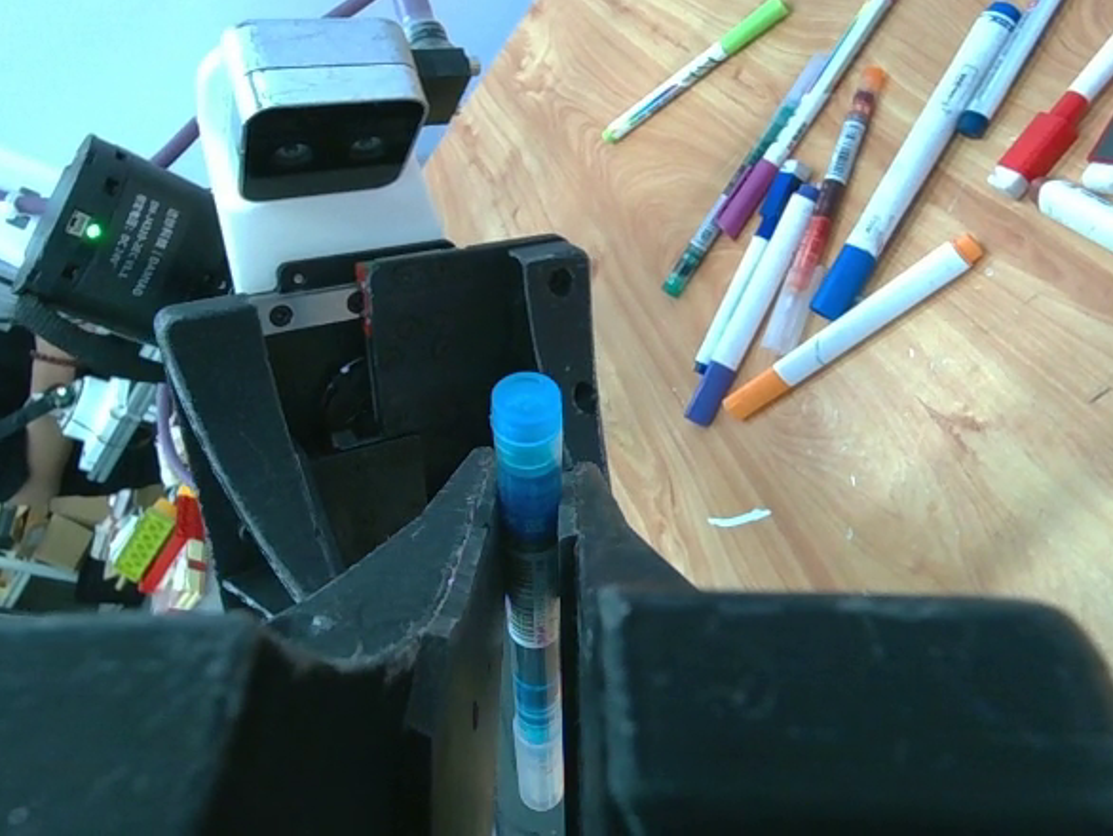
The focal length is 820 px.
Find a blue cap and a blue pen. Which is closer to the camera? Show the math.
Blue cap: at (842, 284), depth ≈ 33.9 cm
Blue pen: at (792, 175), depth ≈ 38.4 cm
Compare the depths: 33.9 < 38.4
Closer: blue cap
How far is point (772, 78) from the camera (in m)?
0.44
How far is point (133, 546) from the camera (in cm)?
90.4
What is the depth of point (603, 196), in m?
0.53
